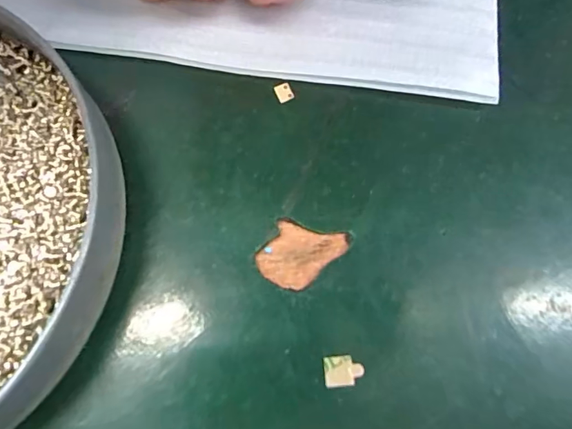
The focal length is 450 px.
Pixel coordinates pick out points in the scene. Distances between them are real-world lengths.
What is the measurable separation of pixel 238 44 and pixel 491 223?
0.081 m

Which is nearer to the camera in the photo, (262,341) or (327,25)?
(262,341)

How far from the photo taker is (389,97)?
118 millimetres

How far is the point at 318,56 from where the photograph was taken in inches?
4.73

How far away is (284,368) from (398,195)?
50 mm

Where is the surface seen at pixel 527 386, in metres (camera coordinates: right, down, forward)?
(0.054, 0.038, 0.097)

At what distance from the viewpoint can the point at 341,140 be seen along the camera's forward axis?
115 millimetres

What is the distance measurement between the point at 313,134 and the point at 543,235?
63mm

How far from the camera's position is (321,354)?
3.97 inches

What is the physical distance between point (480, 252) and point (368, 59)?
0.190 ft

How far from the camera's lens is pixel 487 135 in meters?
0.115

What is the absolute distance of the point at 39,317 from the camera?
0.303 feet

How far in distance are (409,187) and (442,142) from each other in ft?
0.051

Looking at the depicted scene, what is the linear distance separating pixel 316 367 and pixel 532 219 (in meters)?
0.064

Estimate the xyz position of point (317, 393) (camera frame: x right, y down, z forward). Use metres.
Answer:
(0.007, 0.039, 0.098)

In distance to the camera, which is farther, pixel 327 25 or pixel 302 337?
pixel 327 25

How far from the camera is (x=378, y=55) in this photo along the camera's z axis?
0.119 metres

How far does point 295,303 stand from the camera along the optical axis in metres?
0.104

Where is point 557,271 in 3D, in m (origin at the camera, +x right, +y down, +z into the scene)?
(0.065, 0.014, 0.104)

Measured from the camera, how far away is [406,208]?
0.362 feet
